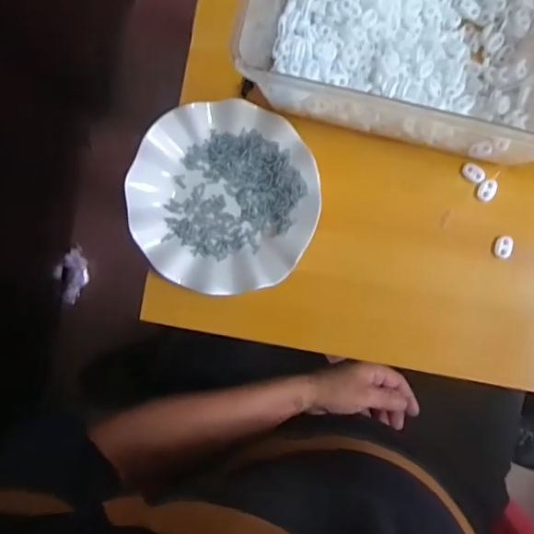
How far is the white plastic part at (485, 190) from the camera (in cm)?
51.2
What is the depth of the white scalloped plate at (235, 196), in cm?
50.8
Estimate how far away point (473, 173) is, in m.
0.510
